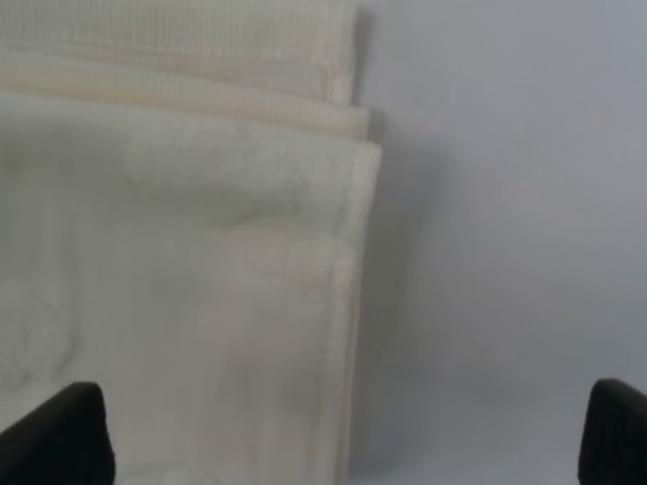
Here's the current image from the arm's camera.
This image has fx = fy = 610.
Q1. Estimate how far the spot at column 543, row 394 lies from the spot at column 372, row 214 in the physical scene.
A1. Around 7.9 centimetres

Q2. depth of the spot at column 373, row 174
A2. Around 15.9 centimetres

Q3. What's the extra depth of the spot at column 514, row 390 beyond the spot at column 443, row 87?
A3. Around 2.6 centimetres

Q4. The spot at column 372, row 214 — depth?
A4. Around 16.6 centimetres

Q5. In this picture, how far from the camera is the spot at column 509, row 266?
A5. Around 17.5 centimetres

